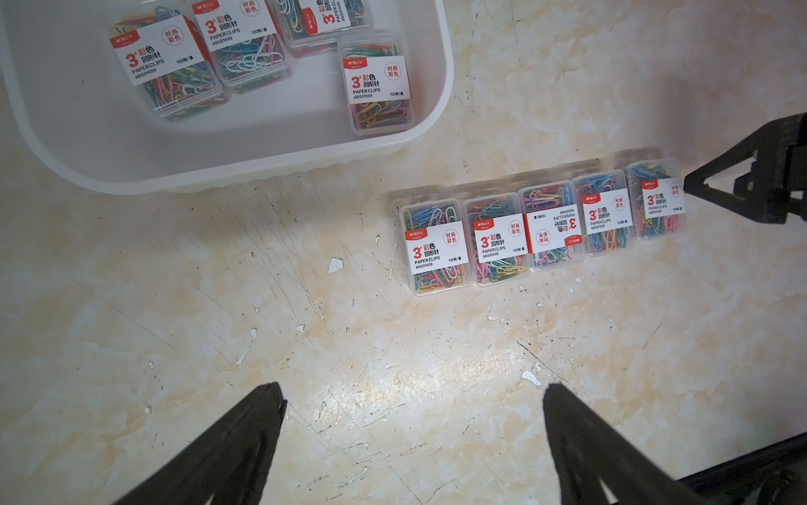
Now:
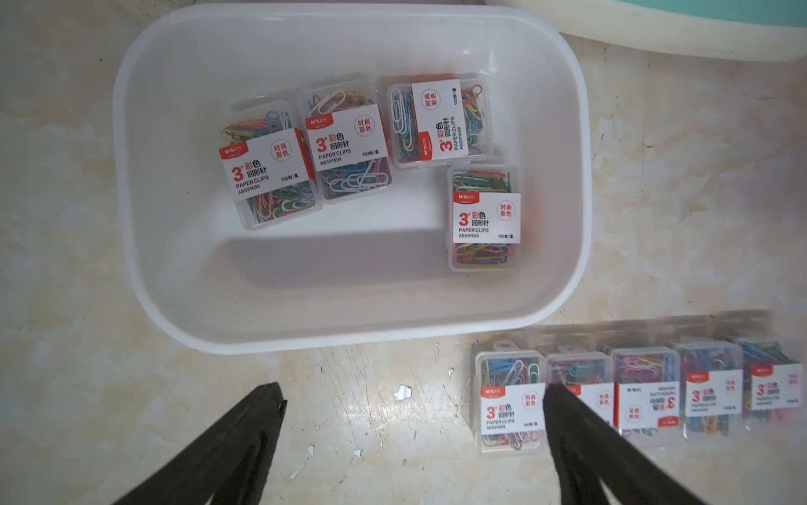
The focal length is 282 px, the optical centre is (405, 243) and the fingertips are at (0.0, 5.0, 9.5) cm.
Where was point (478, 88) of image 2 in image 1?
out of view
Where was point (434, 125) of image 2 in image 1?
[315, 1]
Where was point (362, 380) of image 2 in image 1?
[294, 258]
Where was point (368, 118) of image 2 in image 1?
[252, 1]
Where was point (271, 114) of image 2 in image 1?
[160, 9]
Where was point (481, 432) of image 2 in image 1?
[411, 273]
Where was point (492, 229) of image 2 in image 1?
[383, 88]
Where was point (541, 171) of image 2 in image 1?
[418, 37]
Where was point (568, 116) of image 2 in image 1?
out of view
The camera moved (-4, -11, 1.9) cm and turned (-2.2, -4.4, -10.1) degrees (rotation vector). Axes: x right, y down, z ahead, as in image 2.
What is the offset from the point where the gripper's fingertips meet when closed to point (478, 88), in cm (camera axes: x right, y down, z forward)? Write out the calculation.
Match in image 1: out of view, so can't triangulate
Depth ≈ 18.9 cm
Right of the camera ≈ 4.9 cm
Down from the camera ≈ -9.7 cm
From the fingertips = (right, down, depth) - fingertips = (4.9, -9.7, 18.9) - (0.0, 5.0, 9.5) = (4.9, -14.7, 9.4) cm
Between the fingers? no
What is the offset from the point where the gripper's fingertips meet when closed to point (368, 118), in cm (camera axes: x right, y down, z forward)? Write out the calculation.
Match in image 1: (252, 1)
Lens distortion: small
With the camera's turn undone = (252, 1) rotated by (2.2, 4.4, 10.1) degrees = (319, -32)
Parallax in y = -32 - 118 = -150 px
Pixels from centre = -32 - 243 = -275 px
Depth = (focal length × move down - pixels from centre × move ahead) / parallax = (282 × (-11) - (-275) × 1.9) / (-150) = (-3102 - (-522.5)) / (-150) = -2579.5 / (-150) = 17.2 cm
Right of the camera ≈ -2.3 cm
Down from the camera ≈ -7.1 cm
From the fingertips = (right, down, depth) - fingertips = (-2.3, -7.1, 17.2) - (0.0, 5.0, 9.5) = (-2.3, -12.1, 7.7) cm
Between the fingers? no
